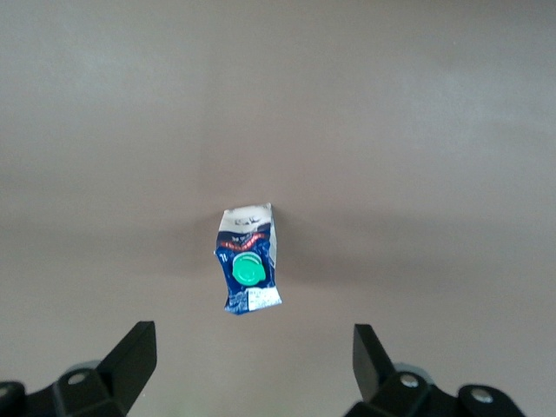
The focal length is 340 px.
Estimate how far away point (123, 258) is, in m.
0.54
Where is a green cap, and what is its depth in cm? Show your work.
Pixel: (248, 271)
Endpoints: (242, 252), (252, 285)
Size in pixels = sqrt((252 - 242)^2 + (285 - 252)^2) = 34 px
Real size ≈ 3.5 cm
Distance from the camera = focal length * real size / size in pixels = 340 * 3.5 / 34 = 35.0 cm
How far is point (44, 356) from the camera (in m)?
0.57
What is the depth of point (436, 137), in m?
0.53
